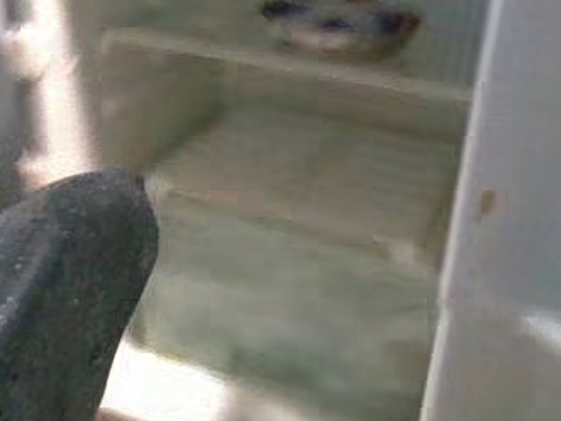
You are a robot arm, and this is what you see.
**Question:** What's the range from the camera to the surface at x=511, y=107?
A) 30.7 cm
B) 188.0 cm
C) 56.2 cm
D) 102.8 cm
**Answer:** A

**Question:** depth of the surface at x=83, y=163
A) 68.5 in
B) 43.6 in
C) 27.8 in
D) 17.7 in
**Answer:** C

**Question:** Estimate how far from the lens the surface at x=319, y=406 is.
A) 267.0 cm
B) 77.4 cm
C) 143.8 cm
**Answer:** B

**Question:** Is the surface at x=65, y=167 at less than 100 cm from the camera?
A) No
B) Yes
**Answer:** B

